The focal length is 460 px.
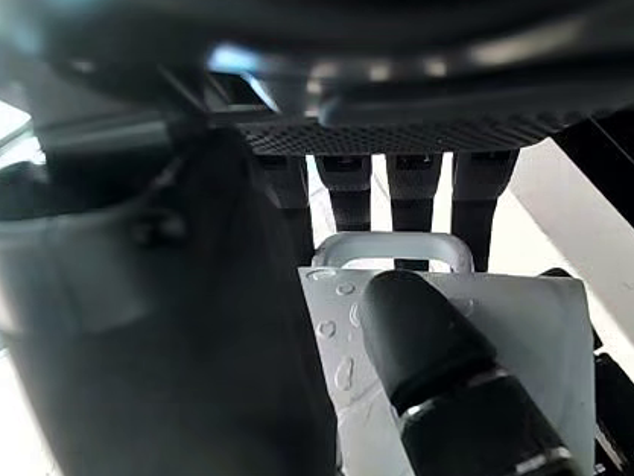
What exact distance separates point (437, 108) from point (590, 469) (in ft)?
0.25

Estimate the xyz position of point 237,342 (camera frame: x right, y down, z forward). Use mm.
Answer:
(-9, 12, 53)

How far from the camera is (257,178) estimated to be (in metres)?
0.06

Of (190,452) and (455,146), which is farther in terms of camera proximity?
(455,146)

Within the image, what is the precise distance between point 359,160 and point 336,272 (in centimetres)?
2.9

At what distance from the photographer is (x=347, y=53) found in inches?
1.97

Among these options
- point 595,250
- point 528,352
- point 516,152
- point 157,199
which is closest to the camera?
point 157,199

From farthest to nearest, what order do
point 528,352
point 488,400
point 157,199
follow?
point 528,352
point 488,400
point 157,199

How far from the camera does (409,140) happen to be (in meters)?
0.09

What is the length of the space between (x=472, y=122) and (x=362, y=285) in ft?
0.17

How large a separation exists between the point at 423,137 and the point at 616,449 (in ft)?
0.36

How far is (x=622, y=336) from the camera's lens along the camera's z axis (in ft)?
0.68

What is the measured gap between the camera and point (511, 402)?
0.224 feet

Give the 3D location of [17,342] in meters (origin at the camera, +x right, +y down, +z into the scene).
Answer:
(-0.029, 0.011, 0.049)

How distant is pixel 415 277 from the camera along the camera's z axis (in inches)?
3.72

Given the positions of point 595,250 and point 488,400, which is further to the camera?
point 595,250

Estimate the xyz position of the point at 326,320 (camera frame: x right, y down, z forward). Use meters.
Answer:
(0.002, 0.020, 0.110)

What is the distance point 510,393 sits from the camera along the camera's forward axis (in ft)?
0.23

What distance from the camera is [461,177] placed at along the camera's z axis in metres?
0.13

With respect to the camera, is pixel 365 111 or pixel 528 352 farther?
pixel 528 352

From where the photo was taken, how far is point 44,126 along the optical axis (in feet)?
0.17

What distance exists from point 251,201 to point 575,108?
4.3 centimetres
